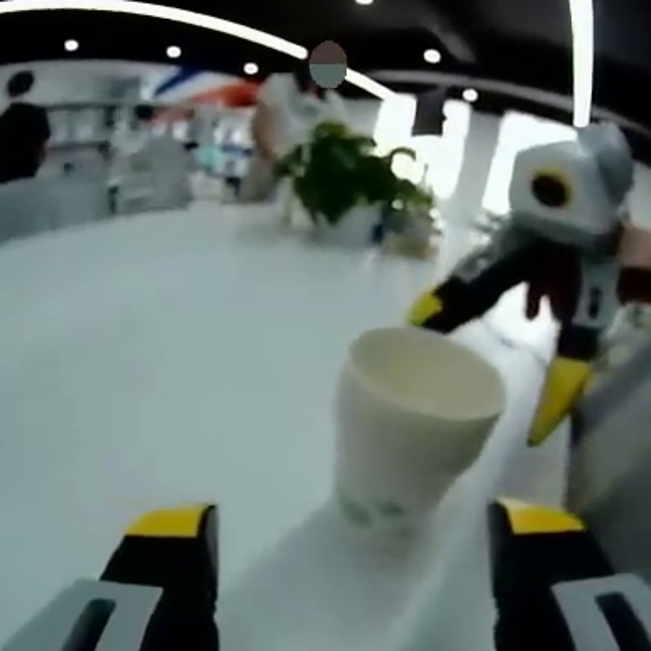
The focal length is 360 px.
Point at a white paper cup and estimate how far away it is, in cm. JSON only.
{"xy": [421, 420], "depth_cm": 12.8}
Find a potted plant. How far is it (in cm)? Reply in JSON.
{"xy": [347, 186], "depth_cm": 76.8}
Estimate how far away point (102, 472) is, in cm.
18.9
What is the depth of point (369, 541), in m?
0.190
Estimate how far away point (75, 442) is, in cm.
20.2
